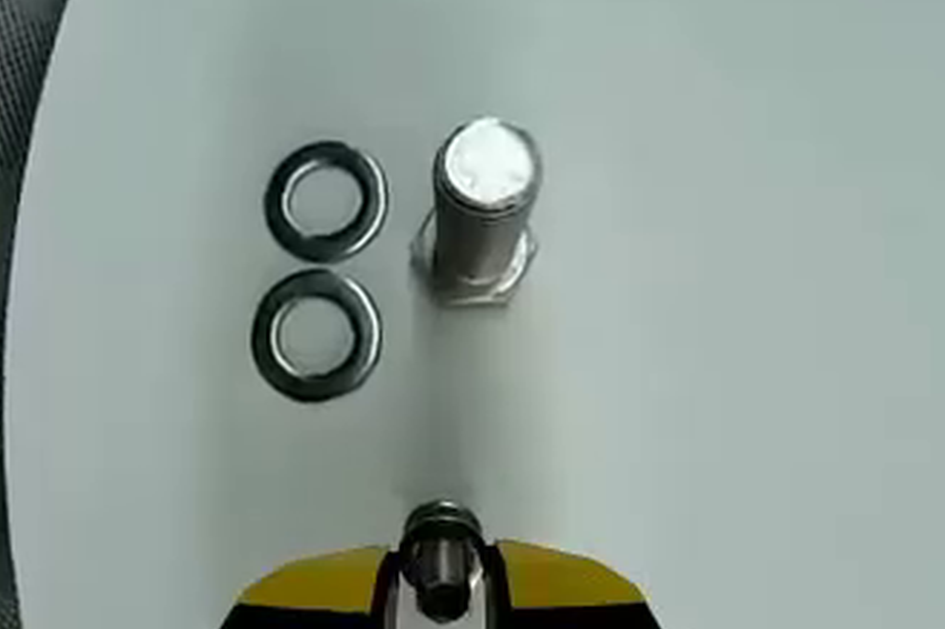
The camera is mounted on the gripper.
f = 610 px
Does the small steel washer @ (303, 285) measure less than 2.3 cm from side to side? No
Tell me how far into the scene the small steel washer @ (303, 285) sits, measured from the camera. 16.5 cm
